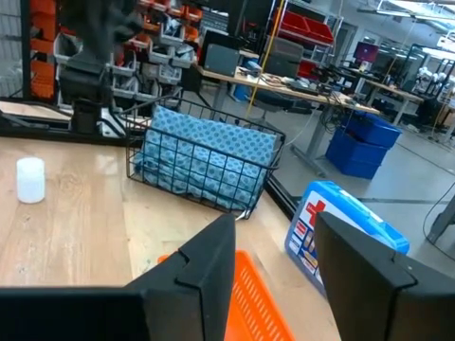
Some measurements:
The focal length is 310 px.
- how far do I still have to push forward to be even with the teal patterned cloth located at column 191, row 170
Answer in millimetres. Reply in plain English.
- The approach-axis offset between the TCP and the teal patterned cloth located at column 191, row 170 is 408 mm.
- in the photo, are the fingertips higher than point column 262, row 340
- Yes.
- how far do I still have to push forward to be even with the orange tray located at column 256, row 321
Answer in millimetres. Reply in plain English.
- The approach-axis offset between the TCP and the orange tray located at column 256, row 321 is 168 mm.
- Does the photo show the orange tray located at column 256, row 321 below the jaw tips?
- Yes.
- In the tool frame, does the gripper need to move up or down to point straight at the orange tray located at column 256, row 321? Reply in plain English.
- For pointing at the orange tray located at column 256, row 321, the required vertical shift in the tool frame is down.
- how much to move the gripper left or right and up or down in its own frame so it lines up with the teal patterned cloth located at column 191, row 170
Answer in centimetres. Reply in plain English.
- Aligning the claw with the teal patterned cloth located at column 191, row 170 in the gripper's frame takes 10.4 cm left and 12.9 cm down.
